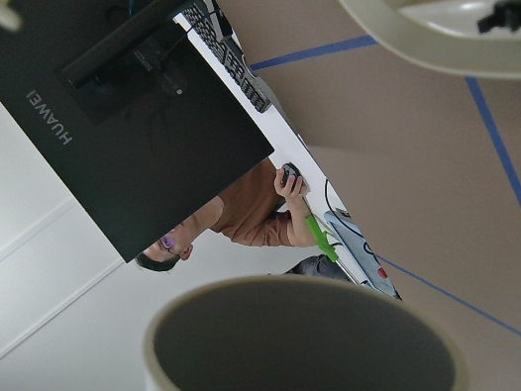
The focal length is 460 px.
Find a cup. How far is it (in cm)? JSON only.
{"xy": [270, 367], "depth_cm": 16.1}
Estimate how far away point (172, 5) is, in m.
0.70
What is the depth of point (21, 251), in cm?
250.2
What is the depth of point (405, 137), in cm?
47.1
